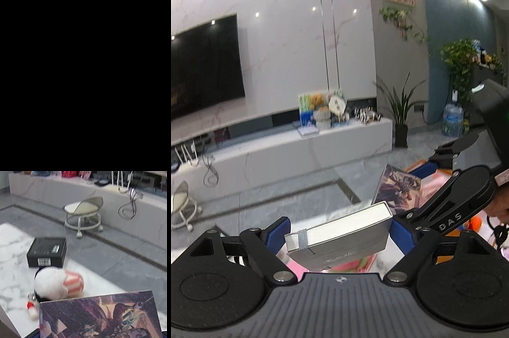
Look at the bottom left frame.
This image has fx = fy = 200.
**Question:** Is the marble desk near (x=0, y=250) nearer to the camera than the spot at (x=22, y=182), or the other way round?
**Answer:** The marble desk near (x=0, y=250).

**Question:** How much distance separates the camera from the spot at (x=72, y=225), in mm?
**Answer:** Its depth is about 1651 mm.

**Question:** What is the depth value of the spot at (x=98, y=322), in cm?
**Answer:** Around 11.4 cm.

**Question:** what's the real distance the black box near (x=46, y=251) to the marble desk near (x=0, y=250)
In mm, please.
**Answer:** About 214 mm.

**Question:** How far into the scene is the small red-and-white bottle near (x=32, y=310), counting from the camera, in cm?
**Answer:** It's 42.2 cm away.

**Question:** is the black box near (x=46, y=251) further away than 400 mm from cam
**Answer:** Yes

